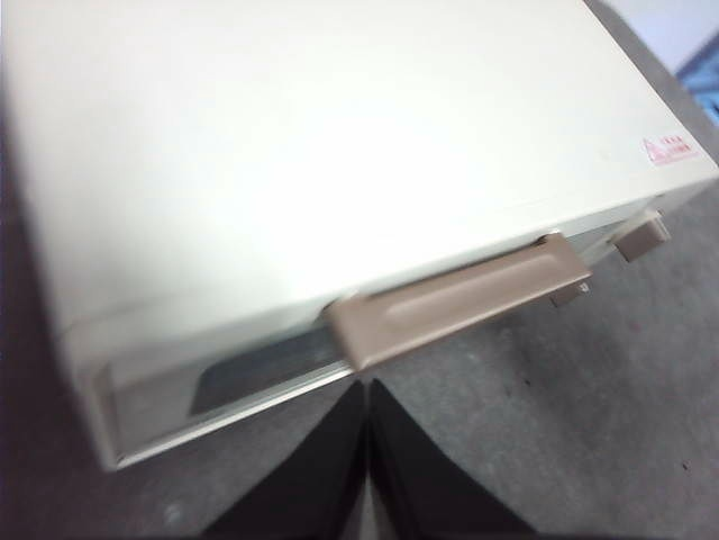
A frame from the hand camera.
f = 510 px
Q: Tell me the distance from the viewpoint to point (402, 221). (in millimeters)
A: Roughly 200 mm
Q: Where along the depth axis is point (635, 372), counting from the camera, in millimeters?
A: Roughly 491 mm
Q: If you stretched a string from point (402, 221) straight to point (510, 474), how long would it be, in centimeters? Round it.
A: Roughly 28 cm
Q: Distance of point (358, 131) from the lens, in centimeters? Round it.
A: Roughly 22 cm
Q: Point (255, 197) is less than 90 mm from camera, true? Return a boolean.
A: False
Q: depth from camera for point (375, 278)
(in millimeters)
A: Roughly 185 mm
